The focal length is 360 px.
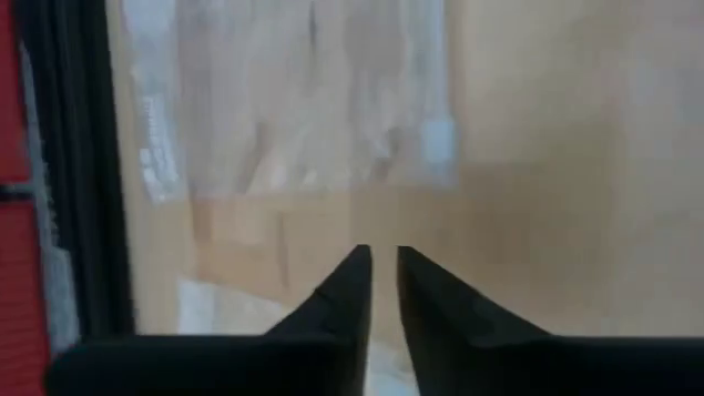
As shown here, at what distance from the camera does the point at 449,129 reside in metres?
0.120

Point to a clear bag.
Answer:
(297, 98)

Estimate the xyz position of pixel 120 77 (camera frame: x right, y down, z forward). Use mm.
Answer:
(-123, -64, 190)

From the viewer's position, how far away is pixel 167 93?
0.176 m

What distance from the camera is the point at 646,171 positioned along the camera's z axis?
9.8 centimetres

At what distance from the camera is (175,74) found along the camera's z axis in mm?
172

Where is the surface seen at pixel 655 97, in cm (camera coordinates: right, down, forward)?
(8.3, -2.7, 9.6)

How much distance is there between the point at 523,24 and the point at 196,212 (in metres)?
0.156

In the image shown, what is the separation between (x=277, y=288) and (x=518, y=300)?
0.097 m

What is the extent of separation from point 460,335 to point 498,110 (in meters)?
0.078

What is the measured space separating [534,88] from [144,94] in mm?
179

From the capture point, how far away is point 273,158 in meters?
0.152

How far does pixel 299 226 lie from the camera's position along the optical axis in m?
0.150

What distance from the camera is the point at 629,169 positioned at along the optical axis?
3.94 inches

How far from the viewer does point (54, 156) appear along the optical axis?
18.8 centimetres

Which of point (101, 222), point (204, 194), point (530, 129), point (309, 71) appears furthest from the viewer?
point (101, 222)

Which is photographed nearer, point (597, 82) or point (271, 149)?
point (597, 82)

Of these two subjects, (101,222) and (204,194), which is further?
(101,222)
